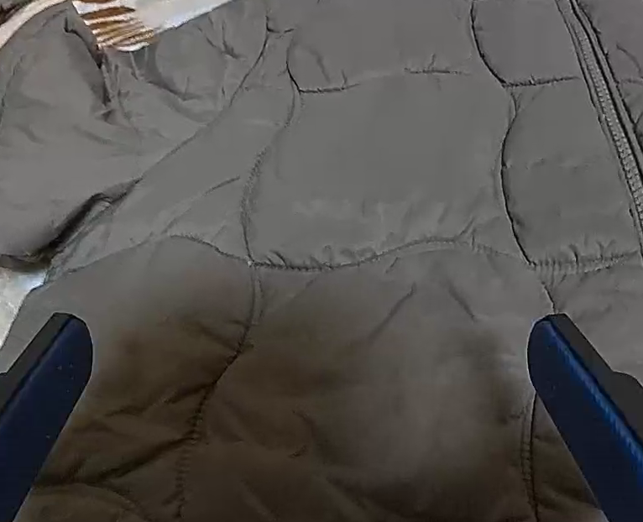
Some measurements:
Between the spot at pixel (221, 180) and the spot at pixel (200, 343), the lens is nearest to the spot at pixel (200, 343).
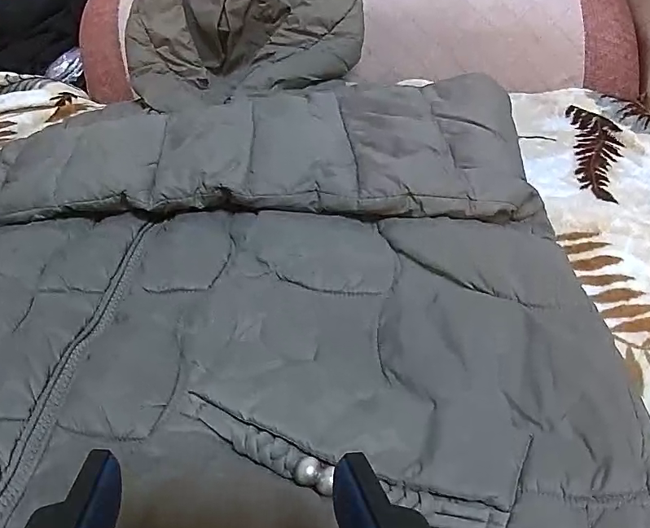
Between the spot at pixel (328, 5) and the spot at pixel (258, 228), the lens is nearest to the spot at pixel (258, 228).
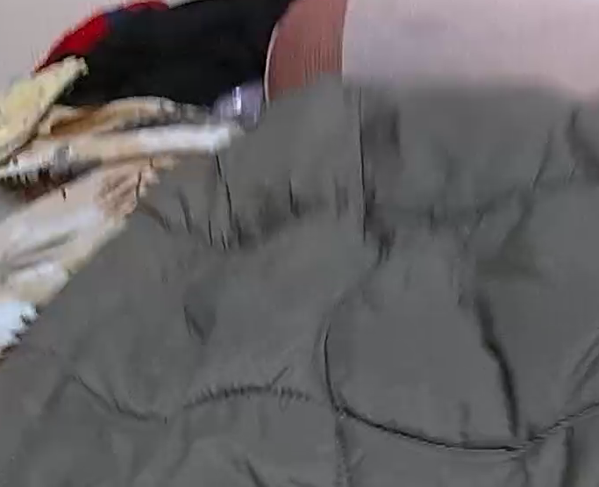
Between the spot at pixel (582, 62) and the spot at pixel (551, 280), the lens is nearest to the spot at pixel (551, 280).
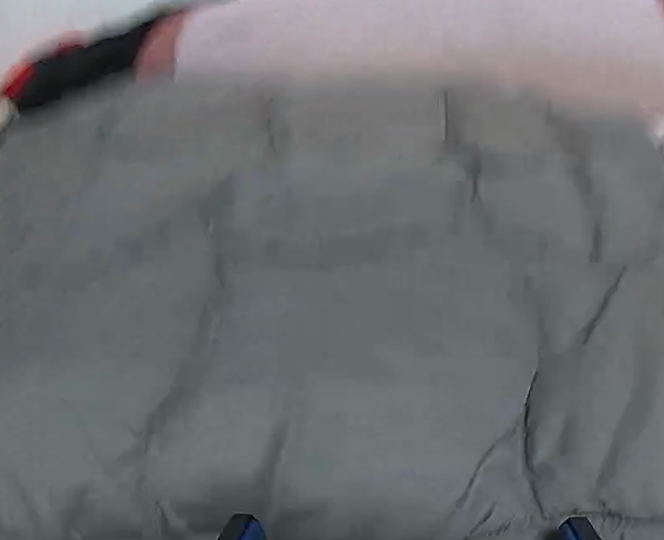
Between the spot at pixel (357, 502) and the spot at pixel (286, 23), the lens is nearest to the spot at pixel (357, 502).
